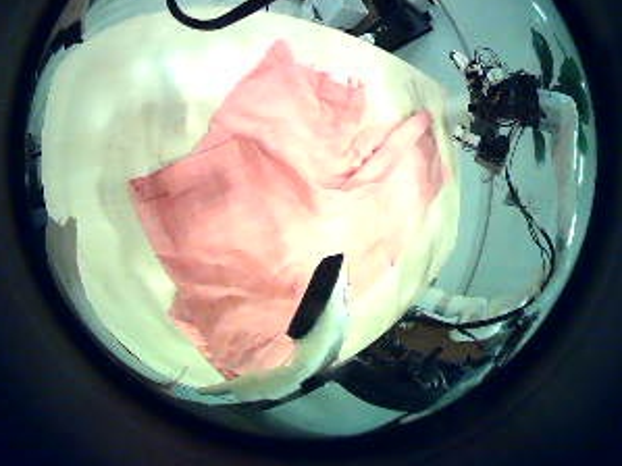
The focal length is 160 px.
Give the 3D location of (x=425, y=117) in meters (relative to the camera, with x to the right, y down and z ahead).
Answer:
(0.241, -0.199, 0.212)

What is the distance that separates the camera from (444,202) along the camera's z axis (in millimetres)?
431

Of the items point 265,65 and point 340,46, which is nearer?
point 265,65

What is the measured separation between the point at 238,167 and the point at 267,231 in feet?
0.208

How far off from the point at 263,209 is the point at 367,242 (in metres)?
0.147

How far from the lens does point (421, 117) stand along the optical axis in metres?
0.208

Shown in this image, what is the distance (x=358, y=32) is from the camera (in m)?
0.414

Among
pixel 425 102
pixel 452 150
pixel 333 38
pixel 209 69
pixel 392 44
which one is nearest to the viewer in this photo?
pixel 209 69

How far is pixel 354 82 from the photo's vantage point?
0.492 ft

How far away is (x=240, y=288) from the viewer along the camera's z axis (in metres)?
0.152

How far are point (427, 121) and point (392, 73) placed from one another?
127 mm

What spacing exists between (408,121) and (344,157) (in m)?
0.170

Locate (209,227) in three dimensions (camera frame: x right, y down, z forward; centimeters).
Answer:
(-8.5, 0.3, 12.6)

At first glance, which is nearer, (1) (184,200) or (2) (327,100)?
(1) (184,200)

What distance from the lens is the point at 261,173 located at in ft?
0.418

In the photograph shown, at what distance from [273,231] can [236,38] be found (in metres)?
0.215

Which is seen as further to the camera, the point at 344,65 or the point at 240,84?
the point at 344,65

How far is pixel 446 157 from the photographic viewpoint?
37.8 cm

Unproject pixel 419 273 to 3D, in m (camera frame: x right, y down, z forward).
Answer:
(0.316, 0.156, 0.453)

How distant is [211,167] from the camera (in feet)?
0.361

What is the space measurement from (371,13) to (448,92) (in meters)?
0.789

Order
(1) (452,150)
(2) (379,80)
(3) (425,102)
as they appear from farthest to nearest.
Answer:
(1) (452,150) > (3) (425,102) > (2) (379,80)

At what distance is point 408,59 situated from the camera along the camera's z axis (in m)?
0.550
